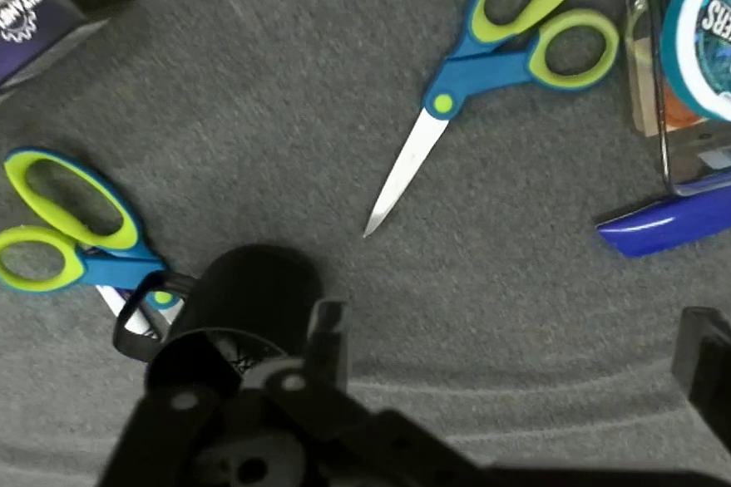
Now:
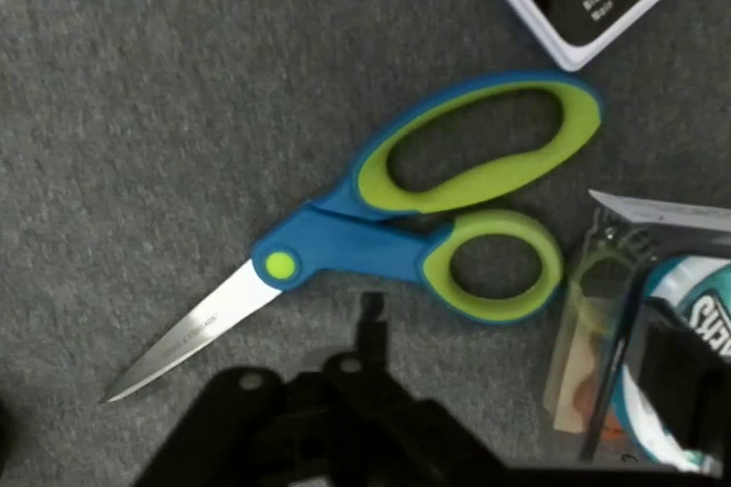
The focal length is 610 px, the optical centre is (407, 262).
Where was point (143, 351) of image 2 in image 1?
[377, 196]
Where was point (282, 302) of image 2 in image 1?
[450, 129]
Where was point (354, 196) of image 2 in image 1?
[473, 40]
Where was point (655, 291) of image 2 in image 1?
[673, 12]
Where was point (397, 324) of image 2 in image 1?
[524, 116]
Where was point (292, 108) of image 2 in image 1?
[416, 4]
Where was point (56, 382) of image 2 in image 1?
[335, 235]
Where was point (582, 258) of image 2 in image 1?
[628, 20]
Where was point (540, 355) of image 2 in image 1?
[624, 100]
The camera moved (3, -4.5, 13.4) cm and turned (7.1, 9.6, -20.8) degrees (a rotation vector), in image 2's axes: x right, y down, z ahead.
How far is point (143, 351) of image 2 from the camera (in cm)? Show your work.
In image 1: (377, 196)
Lens distortion: small
With the camera's turn undone = (377, 196) rotated by (-7.1, -9.6, 20.8) degrees = (288, 245)
Disparity in x = 288 - 143 = 145 px
Pixels from centre = 288 - 407 = -119 px
Depth = (focal length * move right - pixels from centre * move ahead) / disparity = (610 * 3 - (-119) * 13.4) / 145 = (1830 - (-1594.6)) / 145 = 3424.6 / 145 = 23.6 cm
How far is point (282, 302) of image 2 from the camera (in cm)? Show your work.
In image 1: (450, 129)
Lens distortion: small
With the camera's turn undone = (450, 129) rotated by (-7.1, -9.6, 20.8) degrees = (380, 210)
Disparity in x = 380 - 282 = 98 px
Pixels from centre = 380 - 407 = -27 px
Depth = (focal length * move right - pixels from centre * move ahead) / disparity = (610 * 3 - (-27) * 13.4) / 98 = (1830 - (-361.8)) / 98 = 2191.8 / 98 = 22.4 cm
